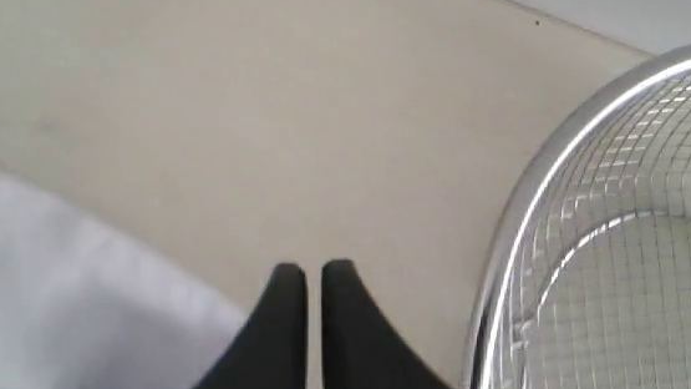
In this picture, how far from the camera is the cloth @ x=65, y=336?
A: 19.8cm
B: 35.6cm
A
Align with the cloth: left or right?
A: left
B: right
A
Find the gripper-frame vertical offset from the pointing axis to the cloth.
A: 5.4cm down
B: 5.4cm up
A
